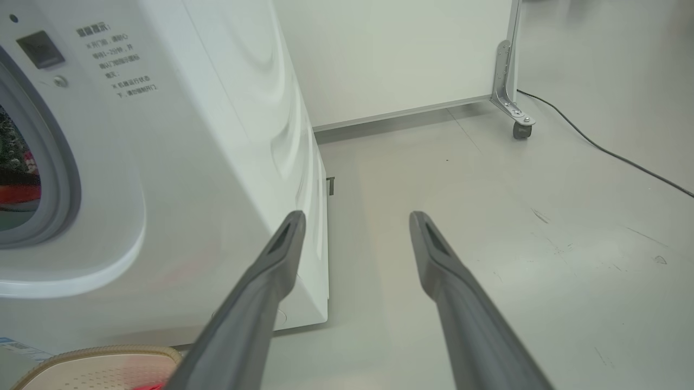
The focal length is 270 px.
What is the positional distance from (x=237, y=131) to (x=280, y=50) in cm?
37.4

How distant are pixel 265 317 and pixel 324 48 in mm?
839

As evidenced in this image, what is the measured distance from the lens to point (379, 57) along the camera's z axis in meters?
0.77

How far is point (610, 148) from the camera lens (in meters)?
0.67

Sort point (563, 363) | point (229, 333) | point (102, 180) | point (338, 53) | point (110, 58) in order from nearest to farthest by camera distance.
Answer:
point (229, 333), point (110, 58), point (102, 180), point (563, 363), point (338, 53)

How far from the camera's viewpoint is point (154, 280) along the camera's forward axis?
1.088 ft

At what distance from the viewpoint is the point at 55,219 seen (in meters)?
0.28

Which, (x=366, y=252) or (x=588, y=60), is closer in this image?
(x=366, y=252)

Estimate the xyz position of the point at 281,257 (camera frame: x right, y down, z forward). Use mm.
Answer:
(-20, 13, 83)

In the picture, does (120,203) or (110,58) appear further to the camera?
(120,203)

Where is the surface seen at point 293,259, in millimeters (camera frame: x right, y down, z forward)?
(-17, 15, 91)

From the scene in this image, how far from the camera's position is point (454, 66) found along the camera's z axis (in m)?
0.79

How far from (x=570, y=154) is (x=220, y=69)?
0.84 meters

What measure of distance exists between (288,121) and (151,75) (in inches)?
11.95

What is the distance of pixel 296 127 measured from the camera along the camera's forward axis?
1.786ft

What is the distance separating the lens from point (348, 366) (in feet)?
1.40

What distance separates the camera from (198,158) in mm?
224

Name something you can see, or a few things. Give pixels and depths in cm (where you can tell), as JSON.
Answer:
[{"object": "caster", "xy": [522, 130], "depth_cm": 75.3}, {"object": "dark cable", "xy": [609, 153]}]
